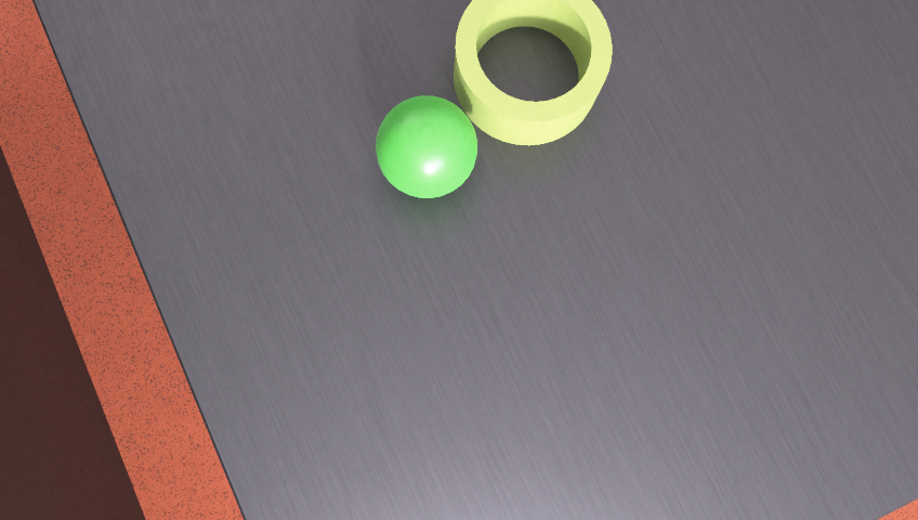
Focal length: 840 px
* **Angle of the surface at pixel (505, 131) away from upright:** 0 degrees
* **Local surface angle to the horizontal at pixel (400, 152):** 38 degrees
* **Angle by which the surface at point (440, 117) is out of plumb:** 67 degrees
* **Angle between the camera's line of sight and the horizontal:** 79 degrees
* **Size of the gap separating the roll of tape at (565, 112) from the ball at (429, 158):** 0.4 inches
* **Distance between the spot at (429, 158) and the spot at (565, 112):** 3.8 inches
